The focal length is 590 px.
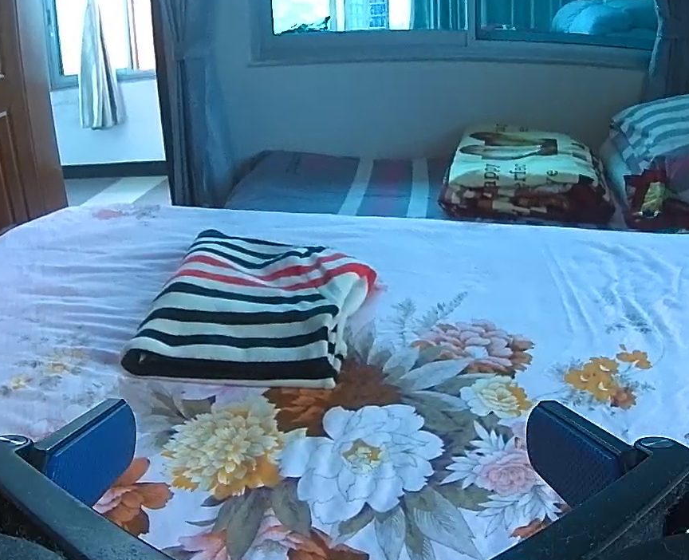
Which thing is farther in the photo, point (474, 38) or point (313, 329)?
point (474, 38)

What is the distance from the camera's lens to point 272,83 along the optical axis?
7.467 ft

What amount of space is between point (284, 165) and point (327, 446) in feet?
6.06

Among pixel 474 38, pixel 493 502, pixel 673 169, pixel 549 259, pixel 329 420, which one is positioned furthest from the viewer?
pixel 474 38

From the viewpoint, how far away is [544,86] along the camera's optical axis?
2134 mm

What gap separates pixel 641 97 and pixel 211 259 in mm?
2042

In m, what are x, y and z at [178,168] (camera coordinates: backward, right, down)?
(-2.342, -0.679, -0.453)

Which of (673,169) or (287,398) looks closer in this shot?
(287,398)

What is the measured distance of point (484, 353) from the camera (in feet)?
1.99

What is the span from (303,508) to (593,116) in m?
2.15

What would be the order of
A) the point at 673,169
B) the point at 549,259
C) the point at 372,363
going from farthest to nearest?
1. the point at 673,169
2. the point at 549,259
3. the point at 372,363

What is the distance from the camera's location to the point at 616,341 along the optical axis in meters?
0.61

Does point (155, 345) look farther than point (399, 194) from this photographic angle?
No

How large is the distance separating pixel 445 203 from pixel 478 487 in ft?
4.49

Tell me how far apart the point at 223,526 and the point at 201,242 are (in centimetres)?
44.6

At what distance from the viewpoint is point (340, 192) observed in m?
1.96

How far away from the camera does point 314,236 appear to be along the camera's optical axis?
897 mm

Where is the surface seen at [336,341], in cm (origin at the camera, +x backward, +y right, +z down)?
(-57.9, -0.8, 6.0)

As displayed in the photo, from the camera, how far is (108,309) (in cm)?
70.7

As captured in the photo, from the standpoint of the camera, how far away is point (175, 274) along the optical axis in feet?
2.22

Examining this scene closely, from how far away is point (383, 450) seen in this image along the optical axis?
48.5 cm

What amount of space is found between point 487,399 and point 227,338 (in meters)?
0.26

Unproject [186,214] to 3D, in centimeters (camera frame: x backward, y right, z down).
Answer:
(-101.2, -27.6, -11.4)
